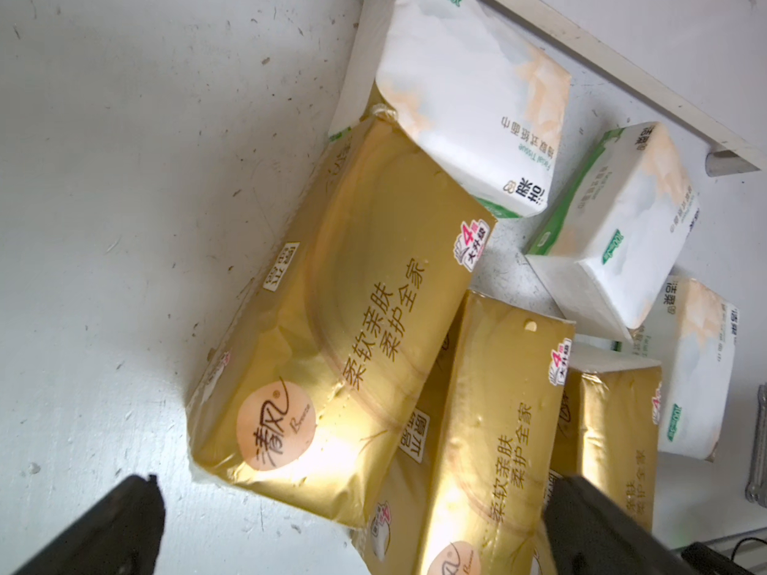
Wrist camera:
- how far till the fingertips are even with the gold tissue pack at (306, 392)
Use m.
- around 0.060 meters
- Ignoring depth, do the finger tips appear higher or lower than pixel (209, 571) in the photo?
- higher
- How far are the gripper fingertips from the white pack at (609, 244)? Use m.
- around 0.260 meters
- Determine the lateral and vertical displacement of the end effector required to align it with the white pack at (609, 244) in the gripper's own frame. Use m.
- right 0.172 meters, down 0.026 meters
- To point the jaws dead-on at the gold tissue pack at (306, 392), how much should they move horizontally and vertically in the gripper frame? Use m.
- left 0.019 meters, down 0.026 meters
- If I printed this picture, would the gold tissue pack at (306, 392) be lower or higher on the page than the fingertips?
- higher
